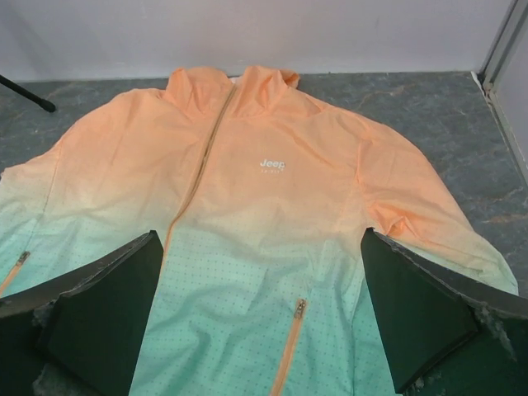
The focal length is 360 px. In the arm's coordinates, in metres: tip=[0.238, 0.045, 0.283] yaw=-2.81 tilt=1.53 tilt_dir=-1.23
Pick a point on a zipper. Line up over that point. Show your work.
Zipper: pixel (289, 350)
Going straight down, the gripper lands at: (289, 372)
Error right in the picture ≈ 0.000 m
Error up in the picture ≈ 0.022 m
Picture right, in the arm's axes = (cos(yaw), sin(yaw)) = (cos(-2.81), sin(-2.81)) = (-0.946, -0.326)
Picture up, in the arm's axes = (-sin(yaw), cos(yaw)) = (0.326, -0.946)
Move = error right × picture right + error up × picture up = 0.000 × (-0.946, -0.326) + 0.022 × (0.326, -0.946) = (0.007, -0.021) m
Goal = tip + move = (0.238, 0.045) + (0.007, -0.021) = (0.245, 0.024) m
Length of the move = √(0.007² + (-0.021)²) = 0.022 m
Lined up before moving (within 0.02 m)? 0.022 ≥ 0.02, so no
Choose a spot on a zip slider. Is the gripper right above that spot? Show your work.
Zip slider: pixel (301, 303)
Going straight down, the gripper lands at: (289, 372)
Error right in the picture ≈ 0.017 m
Error up in the picture ≈ 0.073 m
Picture right, in the arm's axes = (cos(yaw), sin(yaw)) = (cos(-2.81), sin(-2.81)) = (-0.946, -0.326)
Picture up, in the arm's axes = (-sin(yaw), cos(yaw)) = (0.326, -0.946)
Move = error right × picture right + error up × picture up = 0.017 × (-0.946, -0.326) + 0.073 × (0.326, -0.946) = (0.008, -0.075) m
Goal = tip + move = (0.238, 0.045) + (0.008, -0.075) = (0.246, -0.030) m
Length of the move = √(0.008² + (-0.075)²) = 0.075 m
Lined up (within 0.02 m)? 0.075 ≥ 0.02, so no
